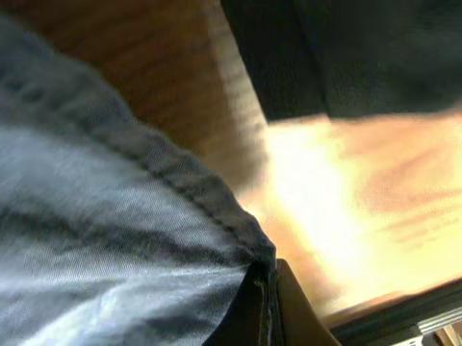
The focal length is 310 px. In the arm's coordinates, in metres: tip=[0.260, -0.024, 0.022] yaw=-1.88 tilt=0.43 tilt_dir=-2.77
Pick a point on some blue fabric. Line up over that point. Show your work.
Blue fabric: pixel (114, 241)
Where the gripper would land: (247, 224)
Gap right in the picture ≈ -0.047 m
Gap up in the picture ≈ -0.004 m
Picture right, in the arm's axes = (cos(yaw), sin(yaw)) = (cos(-1.88), sin(-1.88)) = (-0.304, -0.953)
Picture up, in the arm's axes = (-sin(yaw), cos(yaw)) = (0.953, -0.304)
Move = gap right · picture right + gap up · picture up = -0.047 · (-0.304, -0.953) + (-0.004) · (0.953, -0.304) = (0.010, 0.046) m
New position = tip + move = (0.260, -0.024) + (0.010, 0.046) = (0.270, 0.022) m
Distance to move = √(0.010² + 0.046²) = 0.047 m
Lined up before the move (within 0.02 m)? 0.047 ≥ 0.02, so no
